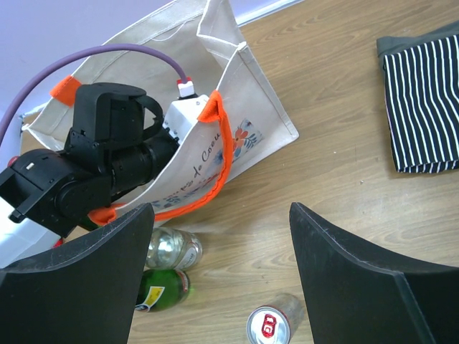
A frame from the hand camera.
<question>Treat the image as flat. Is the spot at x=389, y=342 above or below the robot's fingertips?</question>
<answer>below</answer>
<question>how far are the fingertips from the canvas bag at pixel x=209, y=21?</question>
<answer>0.277 metres</answer>
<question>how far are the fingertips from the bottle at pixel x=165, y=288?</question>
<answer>0.336 metres</answer>
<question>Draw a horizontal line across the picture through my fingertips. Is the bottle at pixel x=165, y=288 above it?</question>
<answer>no</answer>
